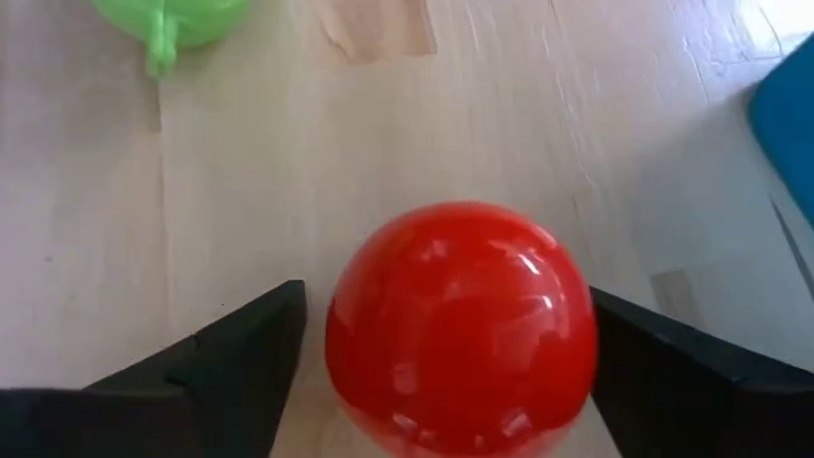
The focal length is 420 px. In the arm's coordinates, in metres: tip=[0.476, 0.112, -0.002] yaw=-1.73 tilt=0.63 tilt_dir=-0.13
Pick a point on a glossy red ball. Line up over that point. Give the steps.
Glossy red ball: pixel (461, 323)
Where the gripper would land: (443, 298)
Error right in the picture ≈ 0.000 m
Error up in the picture ≈ -0.008 m
Picture right, in the arm's axes = (cos(yaw), sin(yaw)) = (cos(-1.73), sin(-1.73)) = (-0.159, -0.987)
Picture up, in the arm's axes = (-sin(yaw), cos(yaw)) = (0.987, -0.159)
Move = error right × picture right + error up × picture up = 0.000 × (-0.159, -0.987) + (-0.008) × (0.987, -0.159) = (-0.008, 0.001) m
Goal = tip + move = (0.476, 0.112) + (-0.008, 0.001) = (0.468, 0.113) m
Length of the move = √((-0.008)² + 0.001²) = 0.008 m
Lined up before moving (within 0.02 m)? 0.008 < 0.02, so yes
